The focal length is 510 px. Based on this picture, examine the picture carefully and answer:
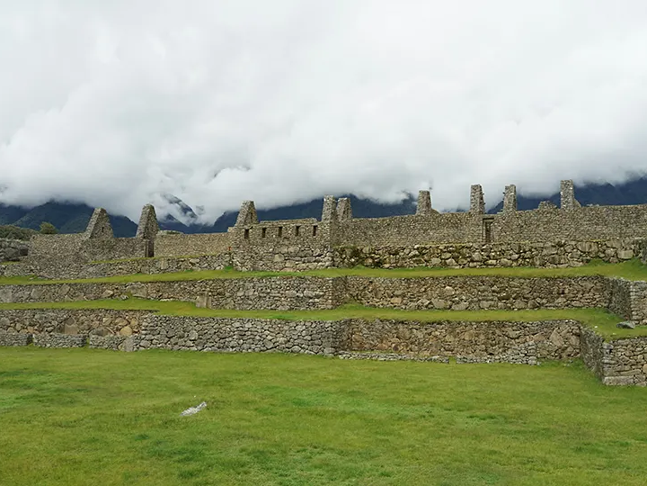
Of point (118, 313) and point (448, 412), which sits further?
point (118, 313)

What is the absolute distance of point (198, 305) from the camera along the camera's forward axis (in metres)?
25.4

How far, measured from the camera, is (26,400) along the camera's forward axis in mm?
12596

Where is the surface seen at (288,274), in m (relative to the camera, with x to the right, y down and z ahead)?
(-1.69, 1.49, 24.34)

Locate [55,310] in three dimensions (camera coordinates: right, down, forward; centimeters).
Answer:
(-1362, 345, 2600)

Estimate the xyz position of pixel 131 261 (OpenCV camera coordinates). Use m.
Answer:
(-12.53, 1.21, 33.36)

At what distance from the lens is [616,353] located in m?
14.0

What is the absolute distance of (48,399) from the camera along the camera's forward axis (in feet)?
41.8

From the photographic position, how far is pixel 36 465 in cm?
801

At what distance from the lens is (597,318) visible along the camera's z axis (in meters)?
17.5

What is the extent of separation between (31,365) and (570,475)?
55.7 ft

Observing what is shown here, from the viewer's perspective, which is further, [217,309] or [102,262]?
[102,262]

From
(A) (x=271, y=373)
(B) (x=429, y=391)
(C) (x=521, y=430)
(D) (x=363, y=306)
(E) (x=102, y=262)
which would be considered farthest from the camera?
(E) (x=102, y=262)

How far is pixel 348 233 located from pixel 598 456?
66.5 ft

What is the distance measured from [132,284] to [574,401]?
23221 millimetres

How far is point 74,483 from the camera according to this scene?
7438 mm

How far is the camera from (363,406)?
12.0 metres

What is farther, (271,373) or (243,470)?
(271,373)

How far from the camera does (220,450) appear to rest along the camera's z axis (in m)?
8.91

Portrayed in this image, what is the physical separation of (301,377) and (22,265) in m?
28.2

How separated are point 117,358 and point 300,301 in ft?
26.0

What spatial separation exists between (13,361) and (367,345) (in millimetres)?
13067

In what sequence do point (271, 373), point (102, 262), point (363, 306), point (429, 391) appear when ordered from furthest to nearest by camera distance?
point (102, 262) > point (363, 306) > point (271, 373) > point (429, 391)
